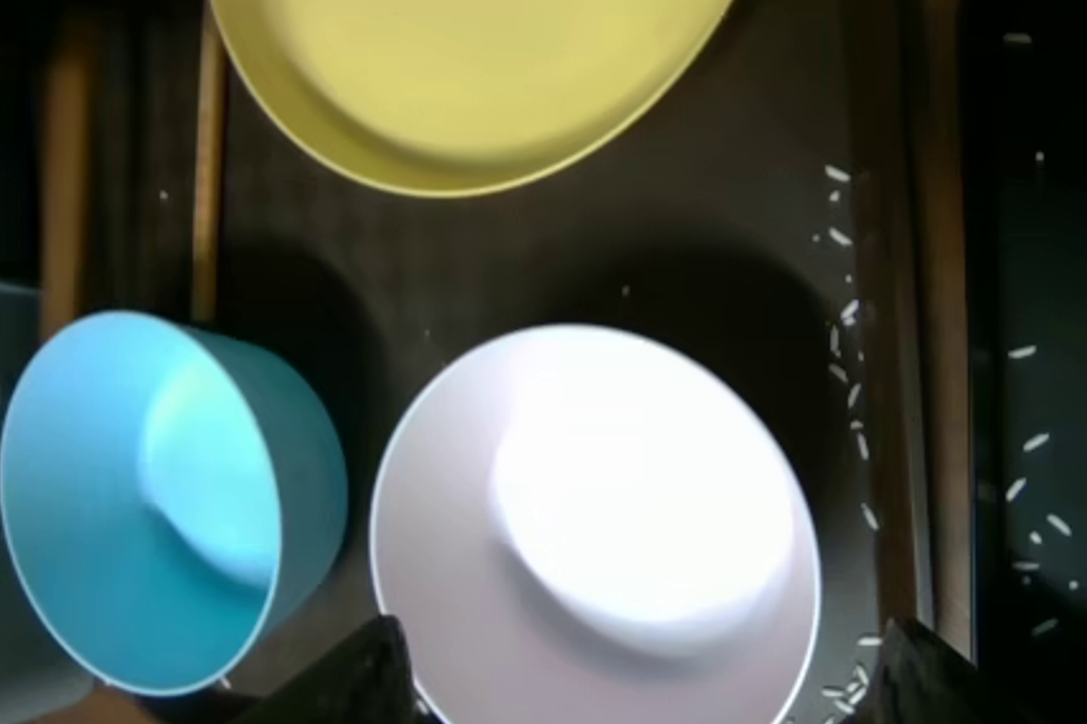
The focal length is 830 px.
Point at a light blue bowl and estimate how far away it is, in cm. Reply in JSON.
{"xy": [171, 455], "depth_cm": 30.2}
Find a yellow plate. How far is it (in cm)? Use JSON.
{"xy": [448, 57], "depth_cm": 25.4}
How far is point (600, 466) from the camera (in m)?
0.24
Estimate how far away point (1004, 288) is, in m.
0.21
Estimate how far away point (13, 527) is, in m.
0.27
